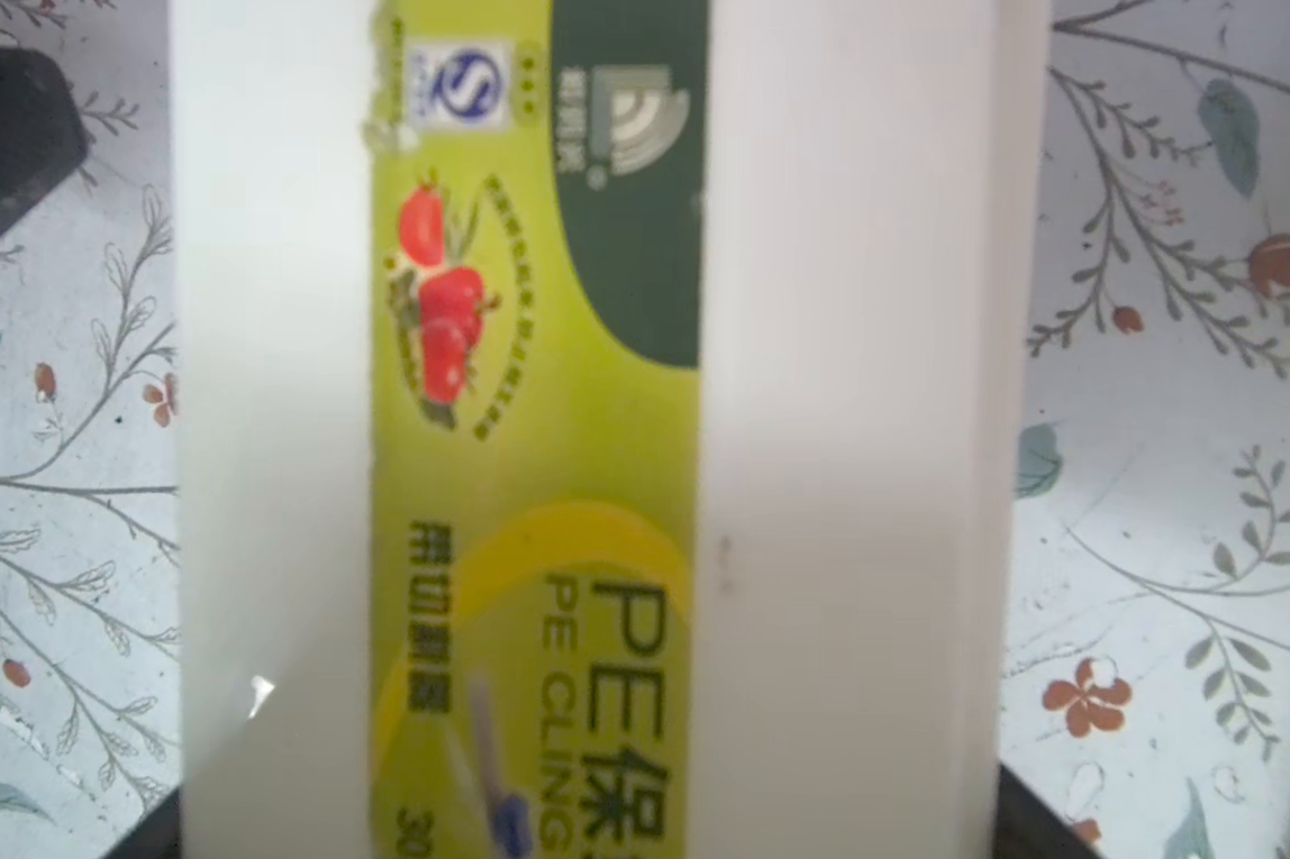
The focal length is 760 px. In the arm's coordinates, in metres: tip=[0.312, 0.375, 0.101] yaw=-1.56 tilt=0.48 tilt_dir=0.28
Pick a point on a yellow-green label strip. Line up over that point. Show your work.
Yellow-green label strip: pixel (538, 451)
Spot straight below the gripper: (601, 796)
Error right in the picture ≈ -0.001 m
Error up in the picture ≈ 0.044 m
Picture right, in the arm's axes = (cos(yaw), sin(yaw)) = (cos(-1.56), sin(-1.56)) = (0.011, -1.000)
Picture up, in the arm's axes = (-sin(yaw), cos(yaw)) = (1.000, 0.011)
Move = error right × picture right + error up × picture up = -0.001 × (0.011, -1.000) + 0.044 × (1.000, 0.011) = (0.044, 0.001) m
New position = tip + move = (0.312, 0.375) + (0.044, 0.001) = (0.356, 0.376) m
Length of the move = √(0.044² + 0.001²) = 0.044 m
Lined up already (within 0.02 m)? 0.044 ≥ 0.02, so no
